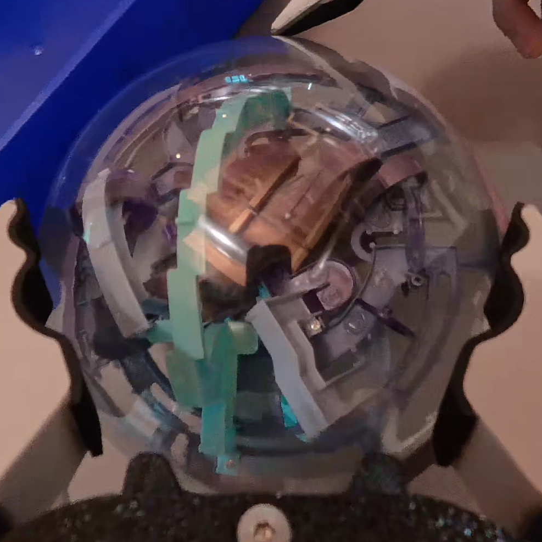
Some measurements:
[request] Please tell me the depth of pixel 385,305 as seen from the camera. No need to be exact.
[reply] 5 in.
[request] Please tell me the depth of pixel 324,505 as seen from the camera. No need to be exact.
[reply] 2 in.
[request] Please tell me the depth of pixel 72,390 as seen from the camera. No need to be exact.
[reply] 3 in.
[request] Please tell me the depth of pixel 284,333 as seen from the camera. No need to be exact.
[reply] 4 in.
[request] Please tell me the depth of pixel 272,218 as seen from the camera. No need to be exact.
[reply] 4 in.
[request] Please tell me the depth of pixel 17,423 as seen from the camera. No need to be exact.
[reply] 3 in.
